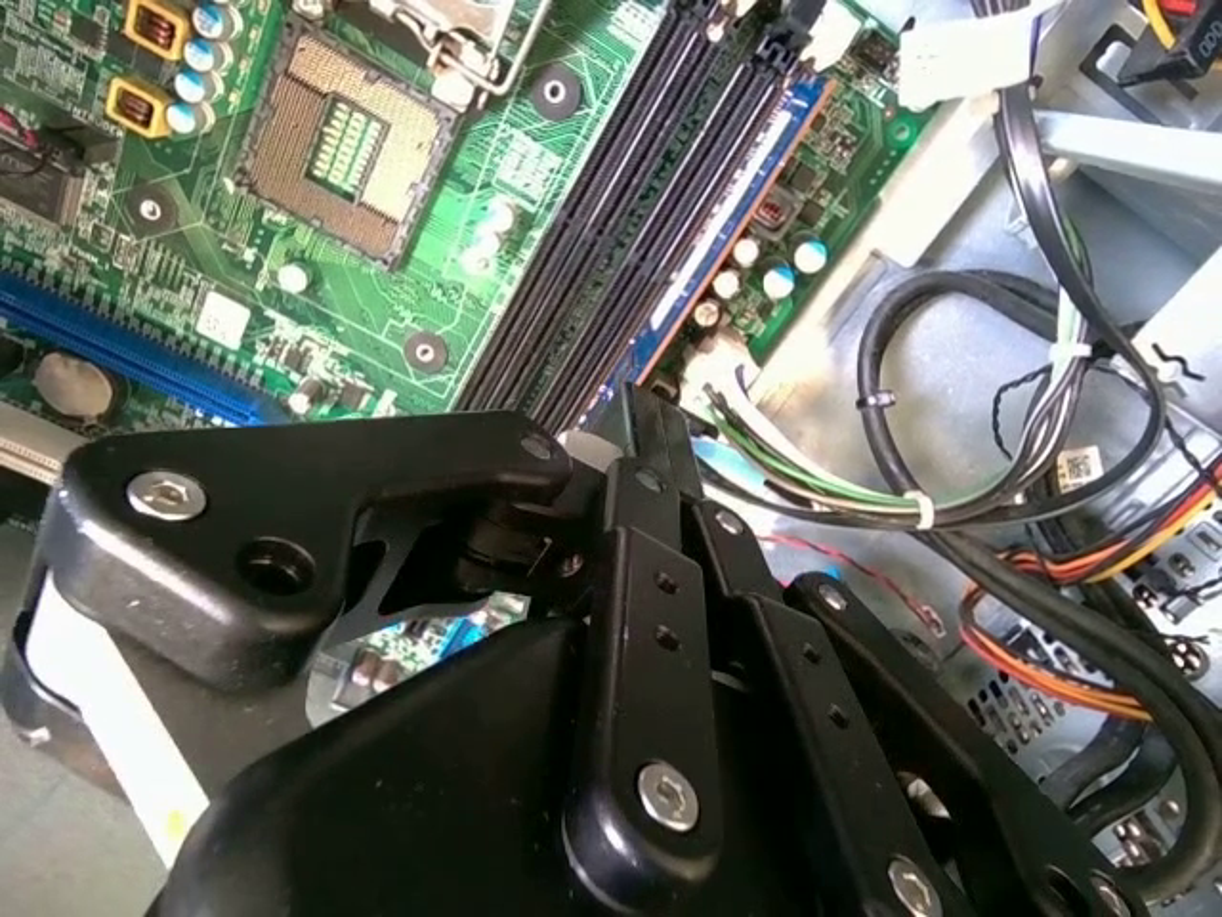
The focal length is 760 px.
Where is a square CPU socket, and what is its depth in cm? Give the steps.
Location: (346, 151)
Edge pixels: (301, 218), (382, 71)
Apparent span = sqrt((382 - 301)^2 + (218 - 71)^2) = 168 px
Real span: about 4.1 cm
Depth = focal length * real span / apparent span = 760 * 4.1 / 168 = 18.5 cm
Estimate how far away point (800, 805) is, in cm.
7.4
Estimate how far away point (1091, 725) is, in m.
0.231
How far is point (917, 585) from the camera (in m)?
0.262
